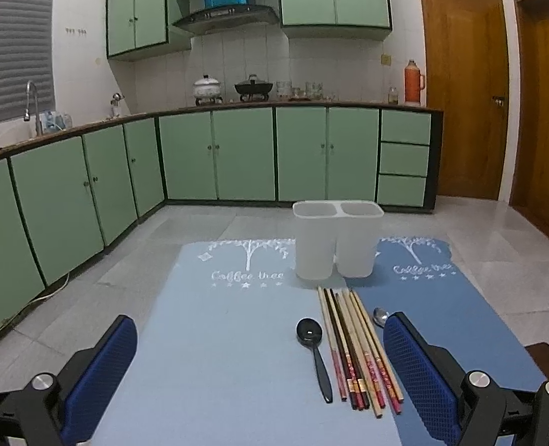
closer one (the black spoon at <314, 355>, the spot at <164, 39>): the black spoon at <314, 355>
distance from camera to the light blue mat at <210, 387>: 0.32 m
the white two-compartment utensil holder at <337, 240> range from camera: 0.52 m
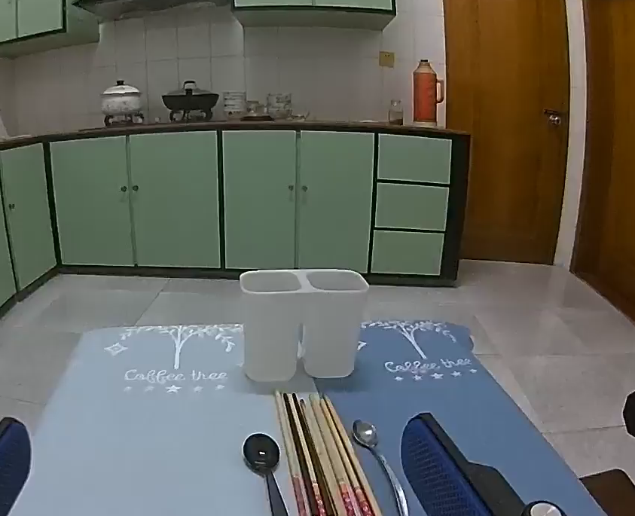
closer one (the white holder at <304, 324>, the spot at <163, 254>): the white holder at <304, 324>
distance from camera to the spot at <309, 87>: 2.53 m
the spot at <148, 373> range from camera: 0.55 m
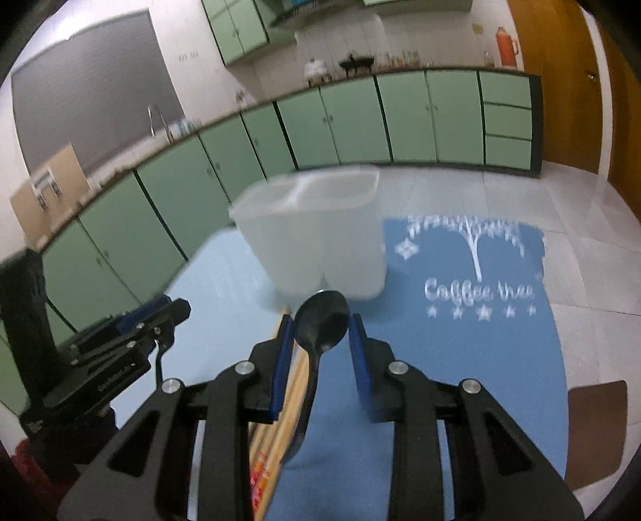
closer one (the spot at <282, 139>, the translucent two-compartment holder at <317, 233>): the translucent two-compartment holder at <317, 233>
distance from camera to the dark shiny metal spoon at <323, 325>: 0.12 m
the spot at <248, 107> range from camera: 1.62 m
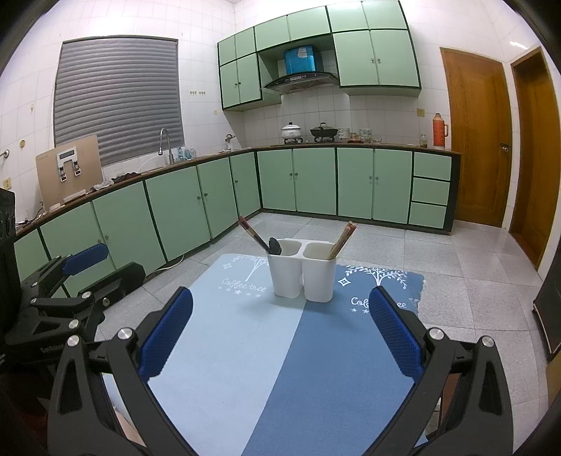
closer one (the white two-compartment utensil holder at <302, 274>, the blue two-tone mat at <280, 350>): the blue two-tone mat
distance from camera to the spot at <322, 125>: 2.05 m
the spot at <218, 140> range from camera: 2.49 m
